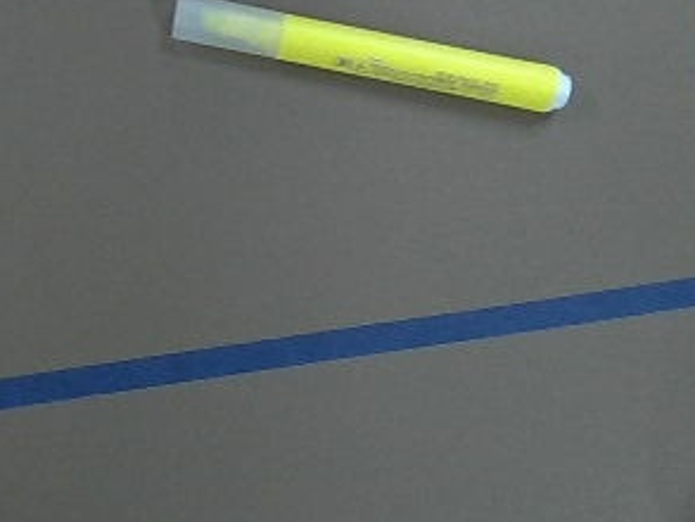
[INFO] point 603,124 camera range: 15.2 inches
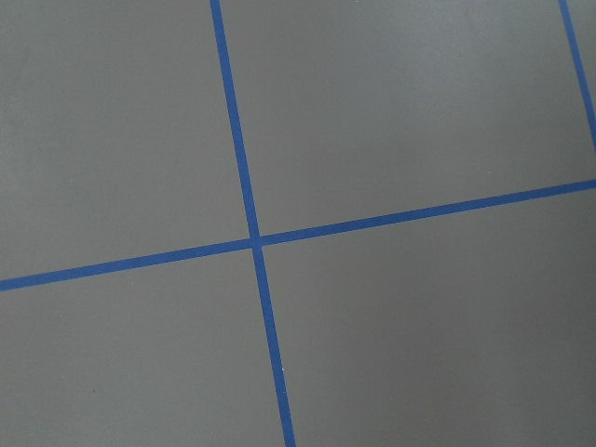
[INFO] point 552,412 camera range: 18.1 inches
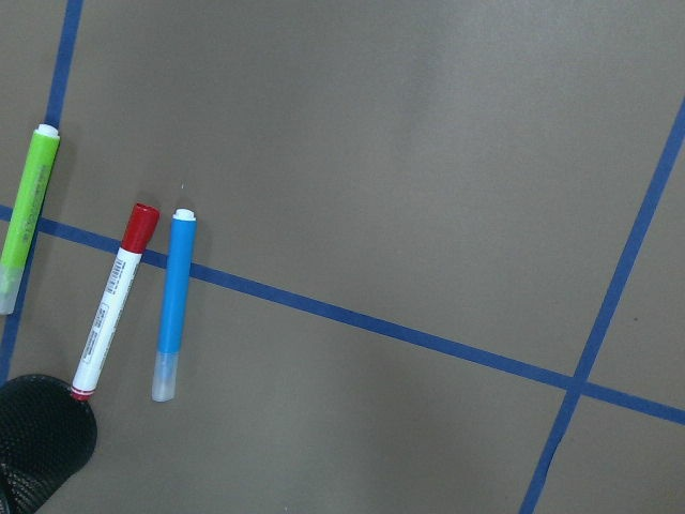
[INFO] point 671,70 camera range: 12.3 inches
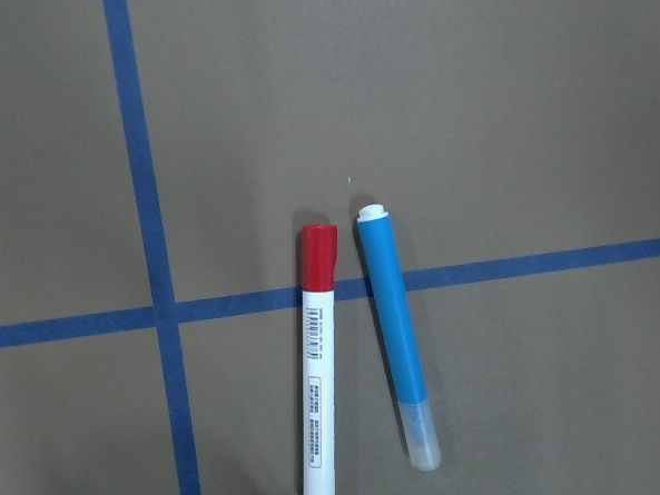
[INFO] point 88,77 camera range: 9.0 inches
